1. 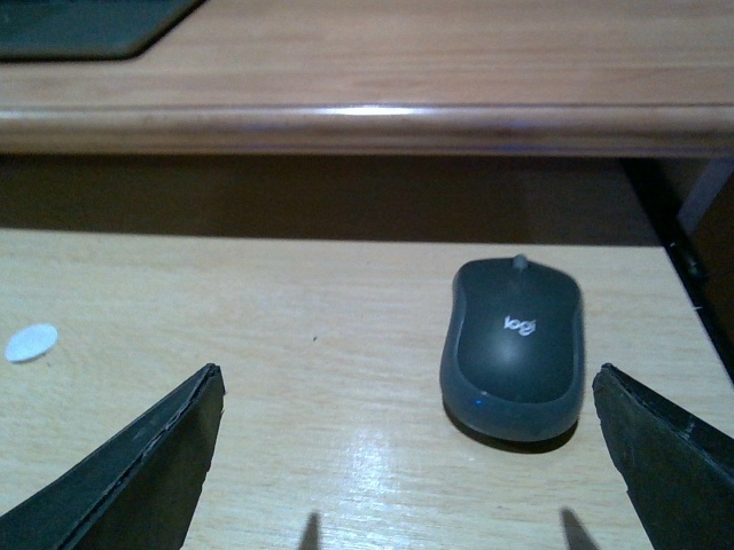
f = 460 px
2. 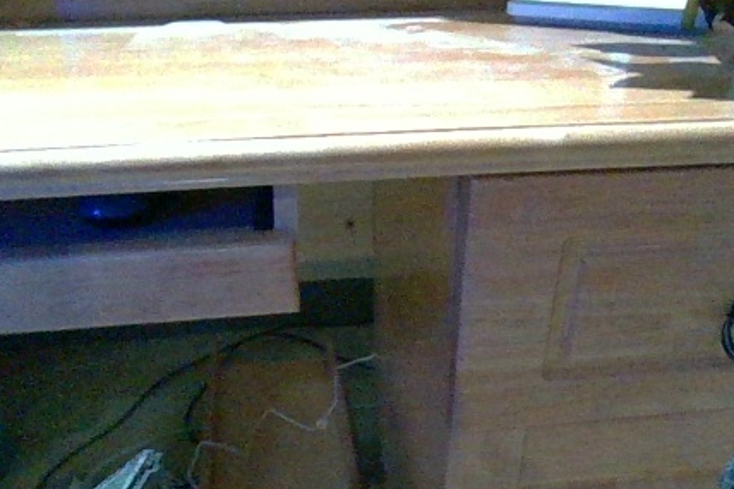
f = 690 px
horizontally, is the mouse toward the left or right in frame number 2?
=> left
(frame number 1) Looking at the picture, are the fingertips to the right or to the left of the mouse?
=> left
